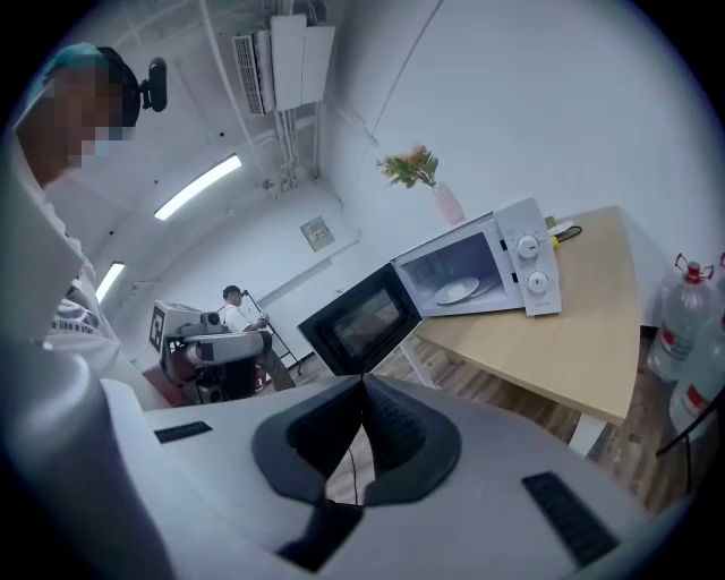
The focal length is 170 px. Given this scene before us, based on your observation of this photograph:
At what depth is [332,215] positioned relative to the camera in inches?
121.28

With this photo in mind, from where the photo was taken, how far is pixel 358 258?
3189 mm

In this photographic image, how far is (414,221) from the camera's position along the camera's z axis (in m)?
1.69

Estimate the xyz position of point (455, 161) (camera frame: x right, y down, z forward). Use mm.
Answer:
(605, -857, 894)

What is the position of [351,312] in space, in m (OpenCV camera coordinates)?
(-0.037, 0.062, 0.490)

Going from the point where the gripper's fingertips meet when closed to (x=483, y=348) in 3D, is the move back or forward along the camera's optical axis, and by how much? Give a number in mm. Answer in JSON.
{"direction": "forward", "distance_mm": 220}

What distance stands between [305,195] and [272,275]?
5.423 ft

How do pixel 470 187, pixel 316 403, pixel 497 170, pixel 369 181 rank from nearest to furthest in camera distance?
pixel 316 403, pixel 497 170, pixel 470 187, pixel 369 181

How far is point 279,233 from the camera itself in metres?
2.82

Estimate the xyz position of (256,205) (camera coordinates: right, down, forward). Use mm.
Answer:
(-2015, -1590, 2694)

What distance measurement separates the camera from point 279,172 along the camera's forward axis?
2.32 meters

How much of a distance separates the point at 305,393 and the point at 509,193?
1.25m

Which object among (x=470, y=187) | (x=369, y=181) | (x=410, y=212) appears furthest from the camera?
(x=369, y=181)

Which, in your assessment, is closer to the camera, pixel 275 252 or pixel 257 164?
pixel 257 164

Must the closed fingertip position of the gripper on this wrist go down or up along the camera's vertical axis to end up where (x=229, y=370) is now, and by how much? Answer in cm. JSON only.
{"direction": "down", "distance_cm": 3.3}

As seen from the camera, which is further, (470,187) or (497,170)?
(470,187)

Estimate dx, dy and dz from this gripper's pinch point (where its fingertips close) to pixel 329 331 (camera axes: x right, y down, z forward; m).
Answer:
(-0.090, 0.059, 0.351)

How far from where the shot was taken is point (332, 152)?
7.033 ft

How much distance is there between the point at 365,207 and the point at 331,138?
45.52 inches

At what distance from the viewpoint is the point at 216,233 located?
2.48 m

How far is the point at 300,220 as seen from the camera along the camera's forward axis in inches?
115.24

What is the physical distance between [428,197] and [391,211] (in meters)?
0.62

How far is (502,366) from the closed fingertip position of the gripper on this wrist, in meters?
0.32

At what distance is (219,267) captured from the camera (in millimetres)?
2504

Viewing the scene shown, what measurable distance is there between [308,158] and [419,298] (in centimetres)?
316.6

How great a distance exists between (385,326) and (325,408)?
0.48 metres

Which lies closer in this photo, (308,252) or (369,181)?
(369,181)
